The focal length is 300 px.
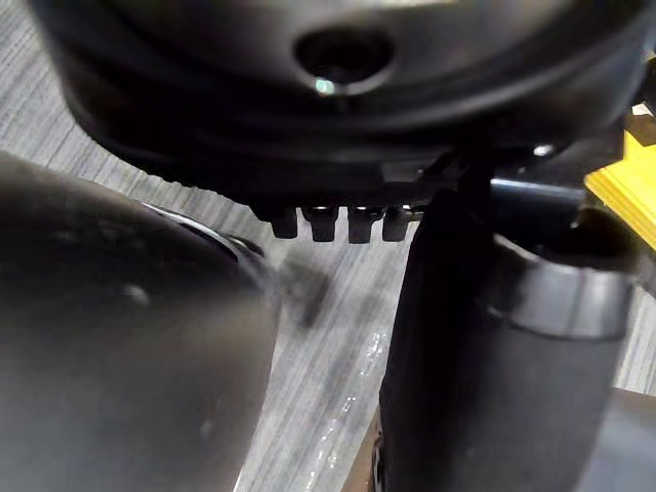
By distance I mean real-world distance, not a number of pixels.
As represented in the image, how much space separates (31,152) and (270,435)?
62.4cm

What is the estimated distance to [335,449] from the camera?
0.614 metres

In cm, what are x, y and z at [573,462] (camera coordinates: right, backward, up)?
(3.4, -4.5, -3.0)

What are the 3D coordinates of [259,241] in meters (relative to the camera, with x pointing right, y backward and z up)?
(-0.146, -0.541, 0.036)

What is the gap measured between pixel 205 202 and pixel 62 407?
1.792ft

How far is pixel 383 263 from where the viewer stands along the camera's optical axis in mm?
617

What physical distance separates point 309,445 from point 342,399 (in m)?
0.106

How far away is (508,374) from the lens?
4.3cm

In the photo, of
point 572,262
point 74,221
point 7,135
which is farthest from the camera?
point 7,135

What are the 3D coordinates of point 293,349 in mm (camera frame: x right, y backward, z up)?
(-90, -567, -162)

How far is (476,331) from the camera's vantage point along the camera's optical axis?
0.044 meters

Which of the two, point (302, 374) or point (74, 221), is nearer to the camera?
point (74, 221)

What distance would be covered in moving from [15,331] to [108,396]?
0.58 inches

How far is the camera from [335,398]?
604mm

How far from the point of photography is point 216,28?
0.037 m

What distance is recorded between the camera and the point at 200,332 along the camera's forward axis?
0.062 metres

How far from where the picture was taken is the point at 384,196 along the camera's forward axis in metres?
0.078

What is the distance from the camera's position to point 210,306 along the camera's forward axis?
6.6cm

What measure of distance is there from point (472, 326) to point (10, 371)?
59 mm

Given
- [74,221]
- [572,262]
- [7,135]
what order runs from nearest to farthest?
[572,262] → [74,221] → [7,135]

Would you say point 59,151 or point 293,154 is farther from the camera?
point 59,151

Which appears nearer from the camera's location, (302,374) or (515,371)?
(515,371)

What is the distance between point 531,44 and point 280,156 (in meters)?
0.038
